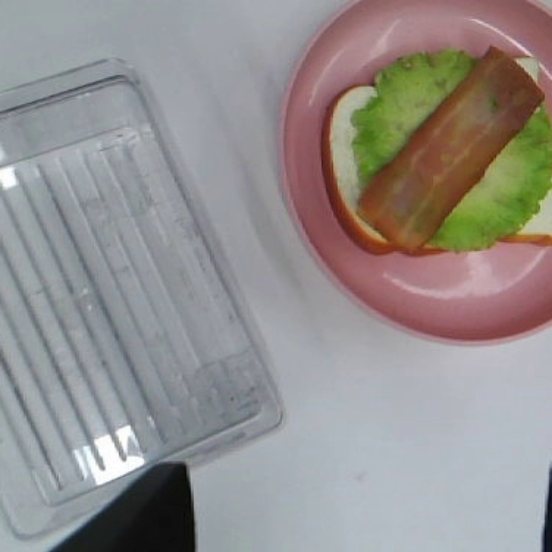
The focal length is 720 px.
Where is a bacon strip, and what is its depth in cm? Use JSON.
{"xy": [407, 201], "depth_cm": 38.6}
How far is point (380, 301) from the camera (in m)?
0.405
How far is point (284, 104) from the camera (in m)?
0.382
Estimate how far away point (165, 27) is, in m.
0.401
